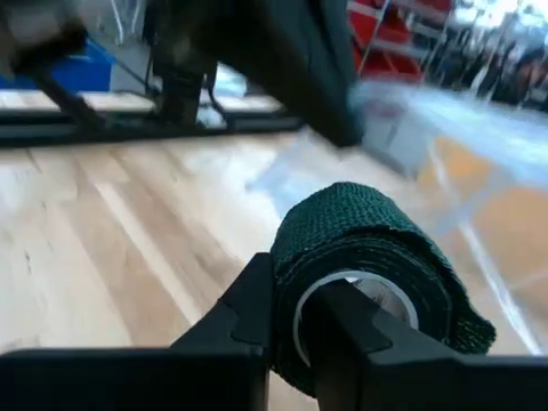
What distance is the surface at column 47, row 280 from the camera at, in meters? 0.279
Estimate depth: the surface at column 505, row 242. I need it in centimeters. 46.9
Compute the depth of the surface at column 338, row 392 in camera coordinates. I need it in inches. 2.8
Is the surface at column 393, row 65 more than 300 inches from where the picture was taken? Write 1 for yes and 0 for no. 0
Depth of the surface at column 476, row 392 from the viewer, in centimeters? 3.7
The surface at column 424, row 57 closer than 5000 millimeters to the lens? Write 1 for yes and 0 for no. 1
